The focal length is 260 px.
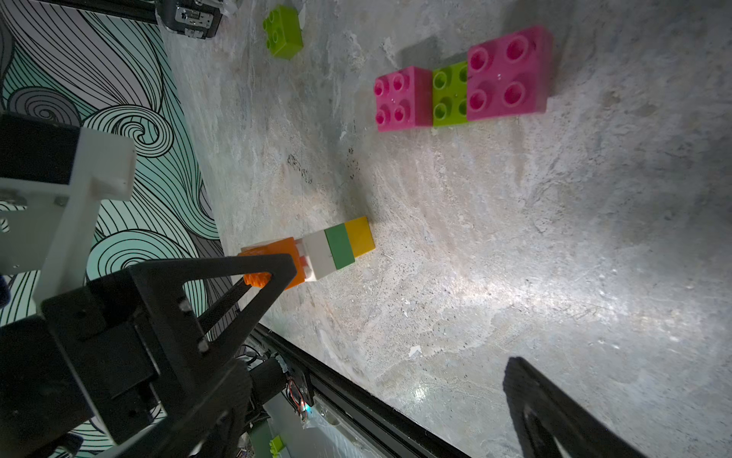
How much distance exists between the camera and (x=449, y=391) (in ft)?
0.732

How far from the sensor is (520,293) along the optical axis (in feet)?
0.537

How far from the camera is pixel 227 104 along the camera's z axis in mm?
415

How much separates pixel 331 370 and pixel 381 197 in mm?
291

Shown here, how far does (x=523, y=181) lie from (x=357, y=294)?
193mm

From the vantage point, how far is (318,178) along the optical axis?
287 mm

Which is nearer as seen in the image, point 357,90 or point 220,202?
point 357,90

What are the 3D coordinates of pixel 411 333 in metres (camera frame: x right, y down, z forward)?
(0.036, 0.092, 0.238)

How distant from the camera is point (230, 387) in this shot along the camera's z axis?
0.285 feet

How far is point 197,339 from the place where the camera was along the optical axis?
12.9cm

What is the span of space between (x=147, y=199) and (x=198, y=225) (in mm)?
118

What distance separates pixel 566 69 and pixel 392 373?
270 millimetres

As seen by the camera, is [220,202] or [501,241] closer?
[501,241]

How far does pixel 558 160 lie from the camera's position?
136mm

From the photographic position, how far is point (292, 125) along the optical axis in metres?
0.300

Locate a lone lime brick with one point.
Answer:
(282, 31)

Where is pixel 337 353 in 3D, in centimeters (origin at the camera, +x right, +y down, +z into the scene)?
(-4.6, 15.8, 34.3)

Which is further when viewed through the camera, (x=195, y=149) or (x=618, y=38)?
(x=195, y=149)
